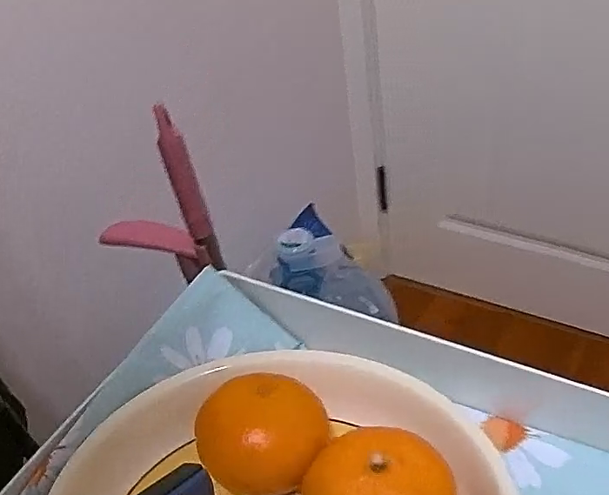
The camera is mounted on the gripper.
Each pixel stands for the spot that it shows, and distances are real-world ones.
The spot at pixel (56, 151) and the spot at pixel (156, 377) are 56.6 cm apart.
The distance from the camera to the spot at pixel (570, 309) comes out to 131.1 cm.
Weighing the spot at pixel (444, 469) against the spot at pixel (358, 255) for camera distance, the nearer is the spot at pixel (444, 469).
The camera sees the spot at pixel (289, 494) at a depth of 27.4 cm.
